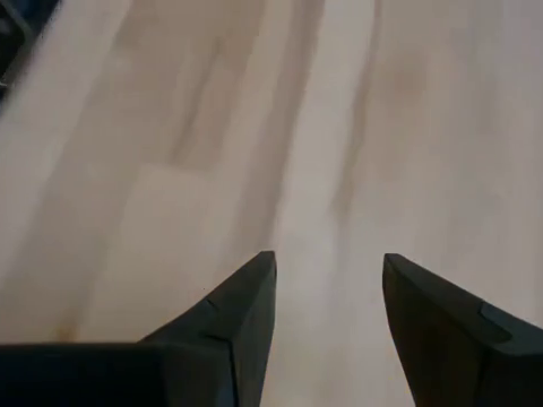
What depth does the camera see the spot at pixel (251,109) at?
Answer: Around 10.2 in
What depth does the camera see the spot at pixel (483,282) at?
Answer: Around 9.4 in
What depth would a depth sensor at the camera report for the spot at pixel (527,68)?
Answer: Around 11.9 in
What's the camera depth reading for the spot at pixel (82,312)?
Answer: Around 8.2 in
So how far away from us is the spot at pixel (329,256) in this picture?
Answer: Around 9.2 in
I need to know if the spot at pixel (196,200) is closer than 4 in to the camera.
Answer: Nope
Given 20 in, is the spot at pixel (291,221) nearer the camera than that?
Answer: Yep
